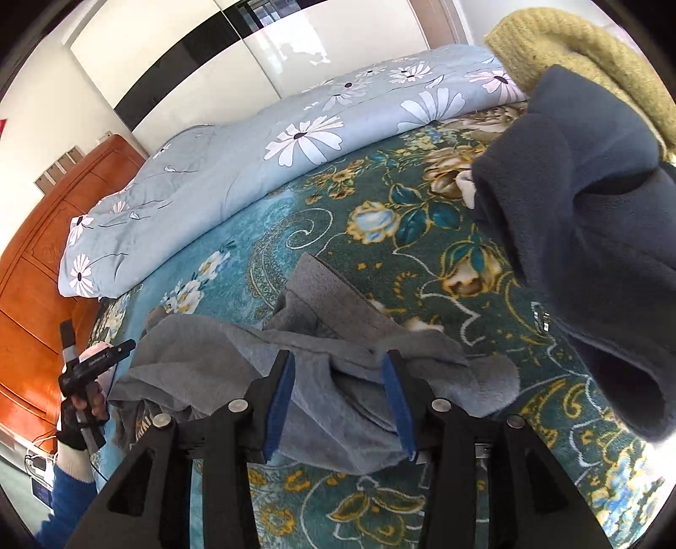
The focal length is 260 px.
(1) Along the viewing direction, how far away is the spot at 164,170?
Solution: 88.9 cm.
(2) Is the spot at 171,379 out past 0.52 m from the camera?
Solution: No.
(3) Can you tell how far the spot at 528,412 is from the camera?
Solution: 13.6 cm.
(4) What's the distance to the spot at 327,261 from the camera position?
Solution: 31.9 cm.
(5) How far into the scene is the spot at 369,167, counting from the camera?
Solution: 40.1 cm.
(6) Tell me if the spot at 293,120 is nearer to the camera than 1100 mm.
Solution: Yes.
